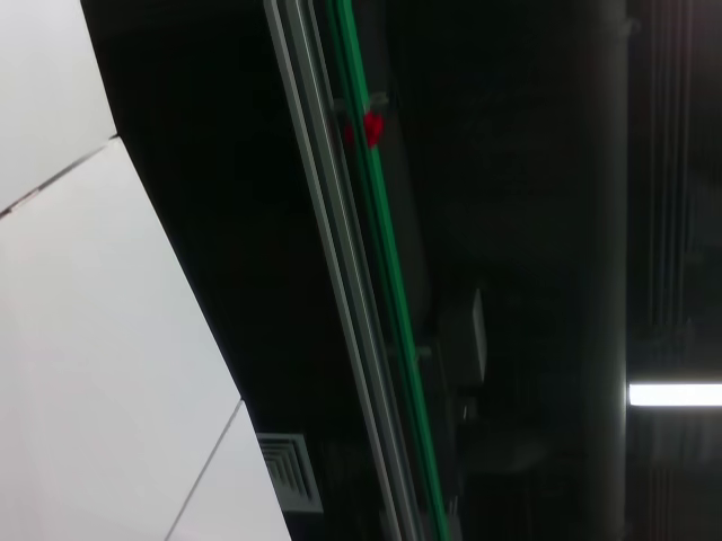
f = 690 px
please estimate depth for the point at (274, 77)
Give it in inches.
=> 67.0
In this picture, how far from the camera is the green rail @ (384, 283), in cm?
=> 198.8
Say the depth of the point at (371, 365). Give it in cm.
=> 204.2
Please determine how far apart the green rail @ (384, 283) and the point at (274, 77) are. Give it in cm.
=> 65.3
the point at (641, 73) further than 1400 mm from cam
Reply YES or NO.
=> YES
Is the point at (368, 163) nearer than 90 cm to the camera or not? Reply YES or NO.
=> NO
